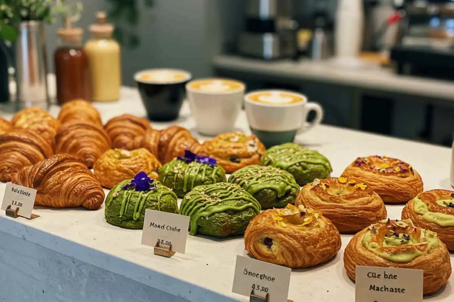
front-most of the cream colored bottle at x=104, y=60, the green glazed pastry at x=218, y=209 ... The green glazed pastry
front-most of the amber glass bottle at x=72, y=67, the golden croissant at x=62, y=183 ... The golden croissant
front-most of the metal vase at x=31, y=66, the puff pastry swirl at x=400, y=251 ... The puff pastry swirl
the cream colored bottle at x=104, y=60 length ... 17 centimeters
